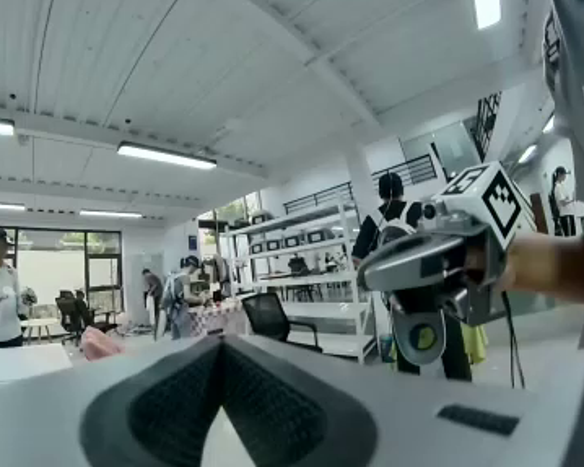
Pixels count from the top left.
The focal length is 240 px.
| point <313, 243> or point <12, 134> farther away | point <313, 243> |
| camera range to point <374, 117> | 9.0 ft |
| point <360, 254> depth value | 5.6 ft |
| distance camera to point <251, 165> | 12.0 ft |
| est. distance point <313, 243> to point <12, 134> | 10.7 ft |
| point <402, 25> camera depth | 5.2 ft |
